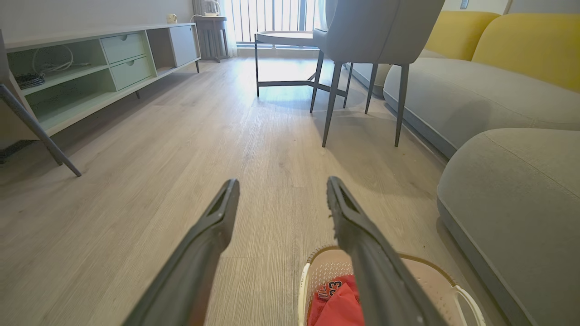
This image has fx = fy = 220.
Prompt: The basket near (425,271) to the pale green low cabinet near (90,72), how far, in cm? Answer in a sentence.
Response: The Euclidean distance from the basket near (425,271) to the pale green low cabinet near (90,72) measures 175.3 centimetres.

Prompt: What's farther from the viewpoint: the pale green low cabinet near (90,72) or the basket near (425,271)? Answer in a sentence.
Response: Seen from the camera, of the pale green low cabinet near (90,72) and the basket near (425,271) the further one is the pale green low cabinet.

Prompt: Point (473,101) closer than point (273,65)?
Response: Yes

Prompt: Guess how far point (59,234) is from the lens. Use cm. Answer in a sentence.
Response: From where the picture was taken, point (59,234) is about 68.4 centimetres away.

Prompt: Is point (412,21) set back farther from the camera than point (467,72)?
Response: No

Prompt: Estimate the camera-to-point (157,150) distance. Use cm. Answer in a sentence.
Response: Point (157,150) is at a depth of 113.7 centimetres.

